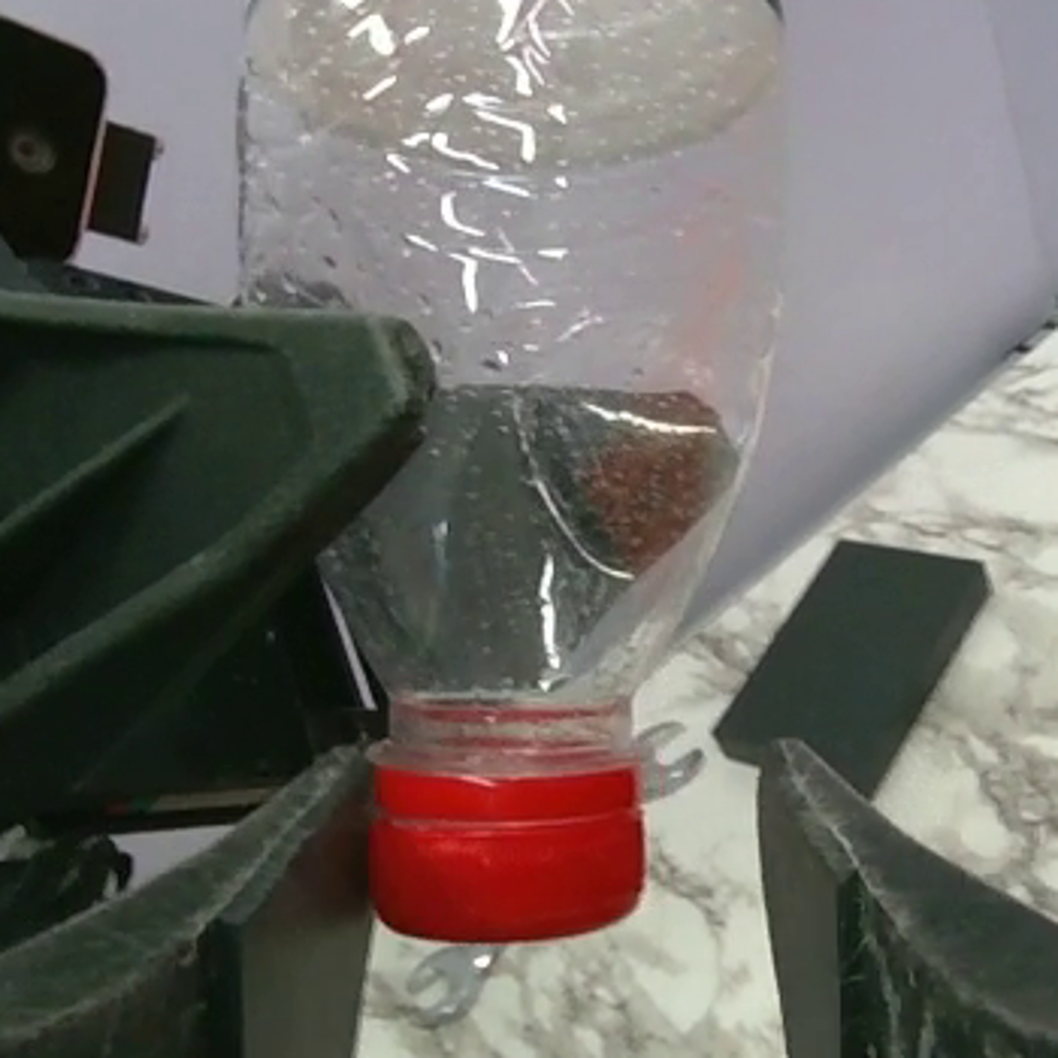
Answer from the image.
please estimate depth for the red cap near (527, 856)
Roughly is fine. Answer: Around 13 centimeters.
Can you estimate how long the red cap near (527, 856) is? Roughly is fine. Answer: About 3 centimeters.
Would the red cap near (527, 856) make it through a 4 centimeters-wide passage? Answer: Yes.
